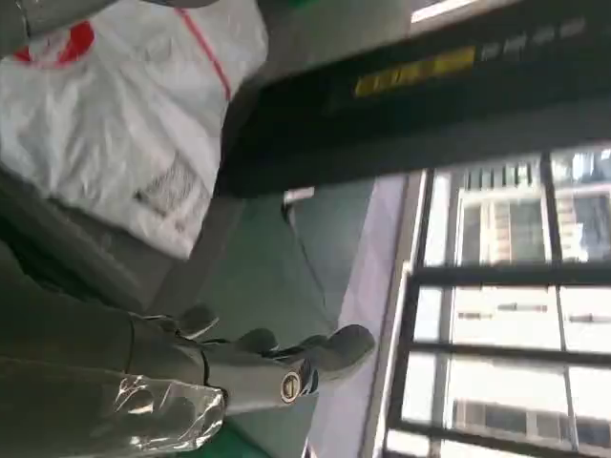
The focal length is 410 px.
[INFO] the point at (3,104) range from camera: 17.8 cm
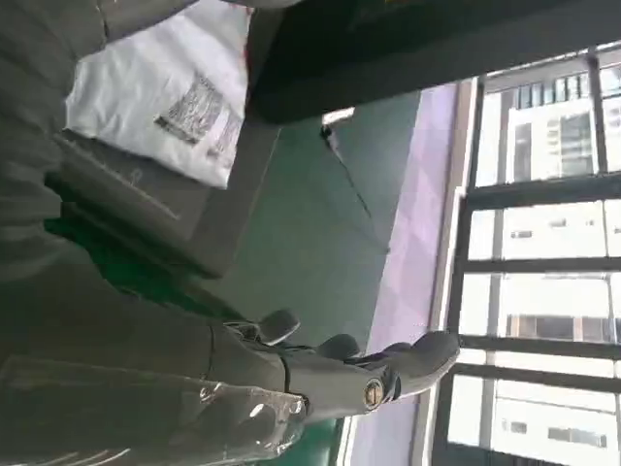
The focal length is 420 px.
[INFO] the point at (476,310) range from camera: 215.2 cm
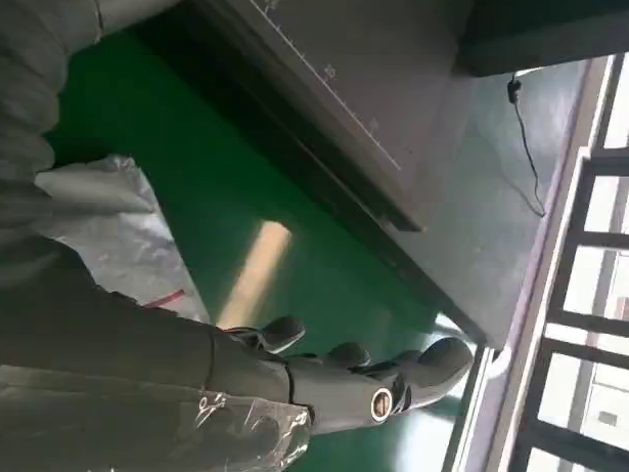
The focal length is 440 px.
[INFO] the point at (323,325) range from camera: 35.8 cm
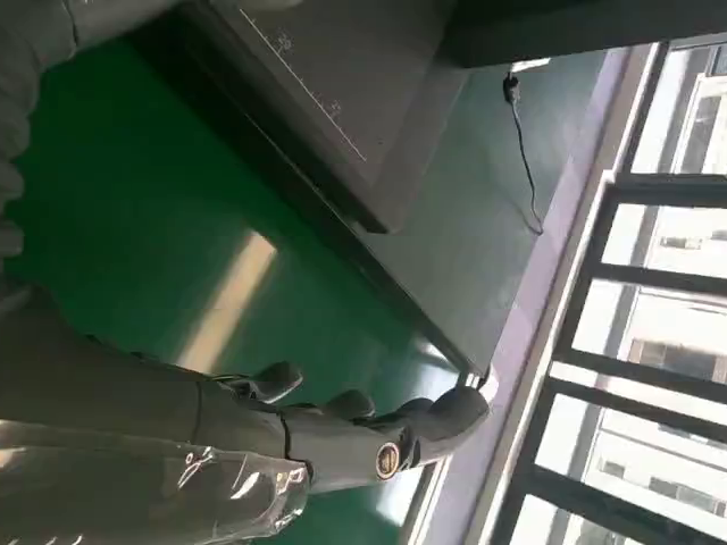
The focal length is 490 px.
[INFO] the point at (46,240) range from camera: 23.6 cm
